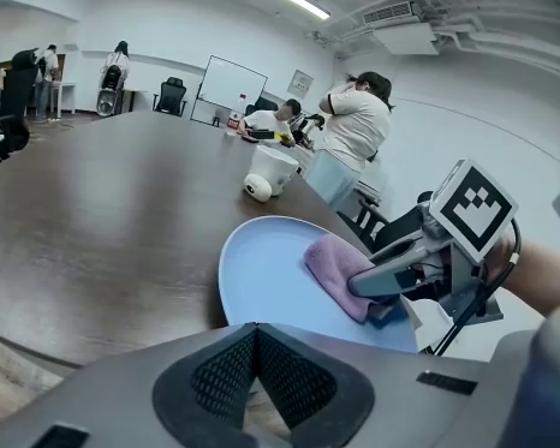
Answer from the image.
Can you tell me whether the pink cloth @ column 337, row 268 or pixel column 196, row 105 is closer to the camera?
The pink cloth @ column 337, row 268 is the nearer one.

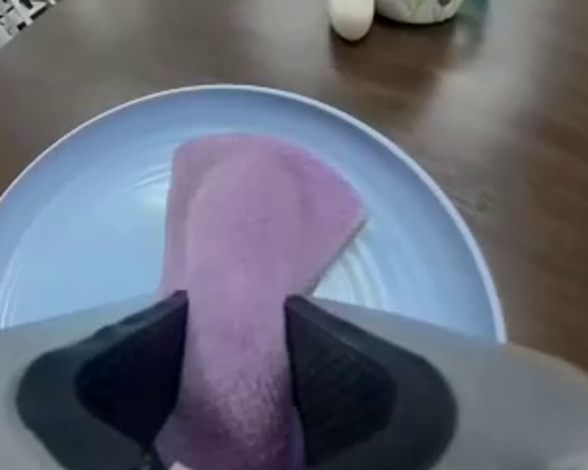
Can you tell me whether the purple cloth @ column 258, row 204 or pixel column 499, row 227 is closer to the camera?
The purple cloth @ column 258, row 204 is the nearer one.

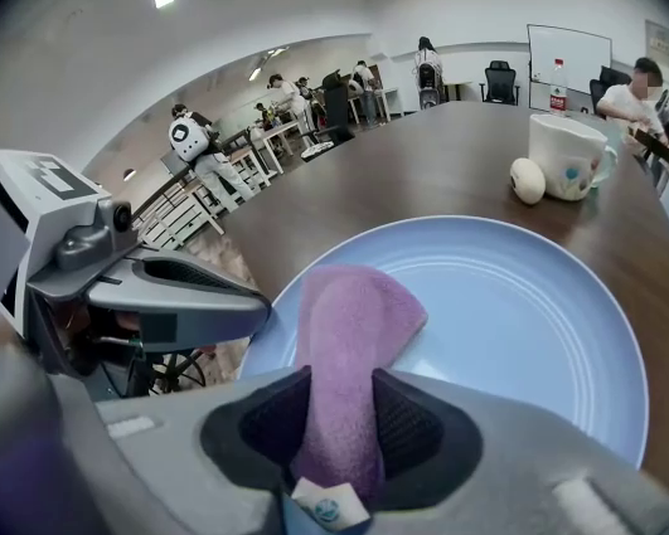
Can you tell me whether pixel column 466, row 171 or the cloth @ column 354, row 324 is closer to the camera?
The cloth @ column 354, row 324 is the nearer one.

